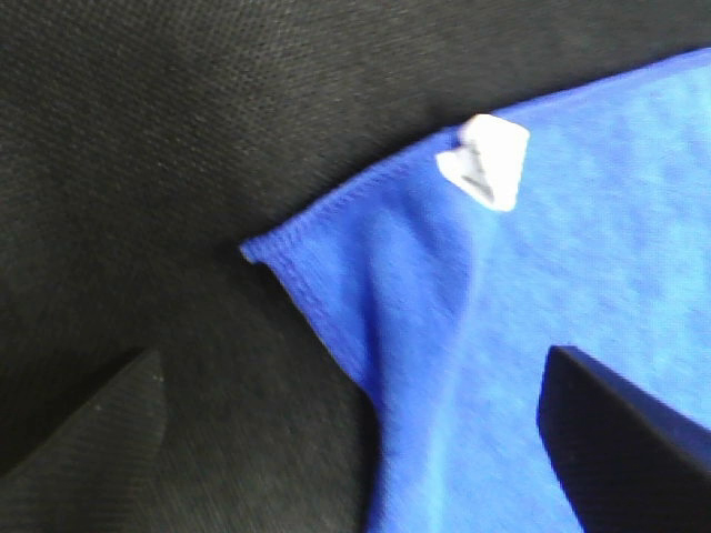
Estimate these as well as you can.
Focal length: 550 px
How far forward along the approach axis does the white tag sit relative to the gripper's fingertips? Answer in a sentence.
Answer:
Moving straight along its axis, the tool tip reaches the level of the white tag after 4.6 centimetres.
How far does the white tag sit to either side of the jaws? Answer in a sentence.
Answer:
The left/right displacement of the white tag relative to the tool tip is 3.7 centimetres right.
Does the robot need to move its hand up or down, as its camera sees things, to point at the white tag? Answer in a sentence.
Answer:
In image space, the end effector points at the white tag after moving up.
